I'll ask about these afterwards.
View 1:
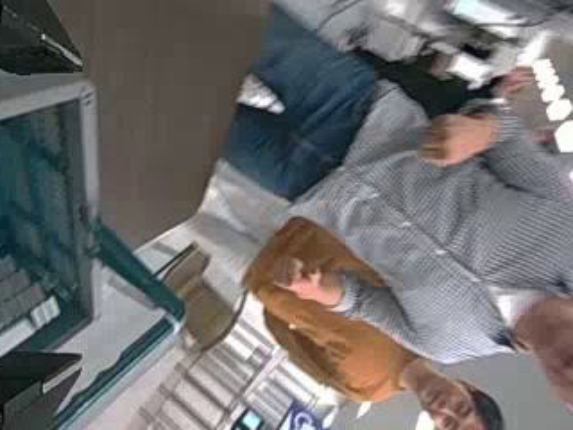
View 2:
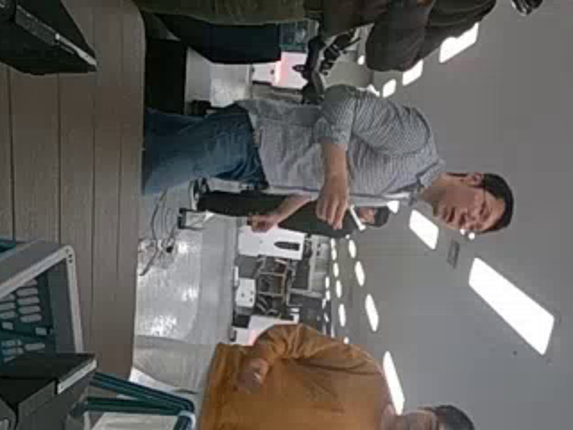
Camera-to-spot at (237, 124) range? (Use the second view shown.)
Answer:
around 117.5 cm
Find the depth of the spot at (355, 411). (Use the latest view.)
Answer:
around 125.8 cm
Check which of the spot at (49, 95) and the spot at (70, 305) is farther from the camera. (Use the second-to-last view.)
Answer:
the spot at (70, 305)
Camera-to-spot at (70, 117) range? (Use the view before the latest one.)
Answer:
around 26.0 cm
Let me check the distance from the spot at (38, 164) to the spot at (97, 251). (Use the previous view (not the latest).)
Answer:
around 8.9 cm
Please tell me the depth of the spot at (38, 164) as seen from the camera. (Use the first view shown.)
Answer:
around 31.8 cm
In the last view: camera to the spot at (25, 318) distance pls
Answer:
around 34.0 cm
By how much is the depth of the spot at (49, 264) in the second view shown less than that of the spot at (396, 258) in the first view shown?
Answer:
56.3 cm
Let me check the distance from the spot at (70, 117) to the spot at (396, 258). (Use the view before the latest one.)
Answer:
around 74.3 cm
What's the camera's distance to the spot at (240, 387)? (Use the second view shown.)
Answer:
around 128.5 cm
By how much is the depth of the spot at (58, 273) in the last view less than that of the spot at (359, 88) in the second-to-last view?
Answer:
53.1 cm
